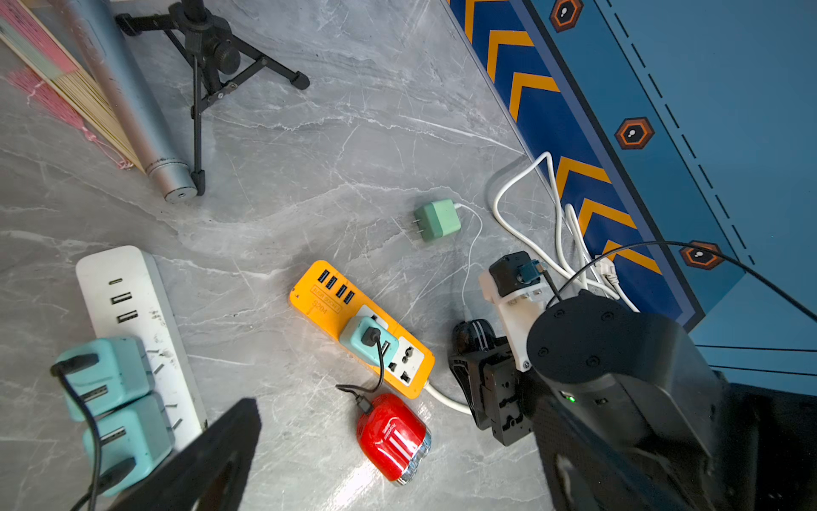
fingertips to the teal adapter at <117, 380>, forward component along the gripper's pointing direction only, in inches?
approximately 2.3 in
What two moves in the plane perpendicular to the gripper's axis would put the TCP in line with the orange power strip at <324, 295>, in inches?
2.8 in to the left, then 2.8 in down
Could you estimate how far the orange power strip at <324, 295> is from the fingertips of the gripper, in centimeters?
approximately 19.1 cm
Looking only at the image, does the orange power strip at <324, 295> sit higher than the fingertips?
yes
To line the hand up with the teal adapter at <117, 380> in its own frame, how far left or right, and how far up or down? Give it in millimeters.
171 mm to the left, then 56 mm down
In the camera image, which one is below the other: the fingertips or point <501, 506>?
point <501, 506>
